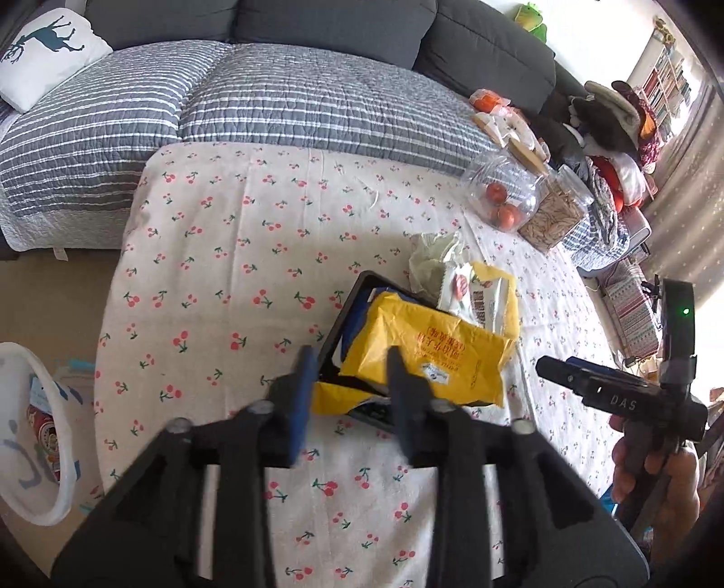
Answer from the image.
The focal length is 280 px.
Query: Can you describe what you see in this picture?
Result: A gripper is over a table with a cherry-patterned cloth, where a black tray holds yellow packaging near some wrappers and two clear jars, with a striped sofa behind and a person's hand holding another black device on the right.
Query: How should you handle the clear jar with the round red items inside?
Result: Grip it gently and keep it steady.
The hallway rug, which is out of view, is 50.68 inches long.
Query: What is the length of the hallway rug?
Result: The hallway rug is 50.68 inches long.
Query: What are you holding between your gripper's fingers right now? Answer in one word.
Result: Nothing
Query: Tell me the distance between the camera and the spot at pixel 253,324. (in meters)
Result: Around 0.206 m.
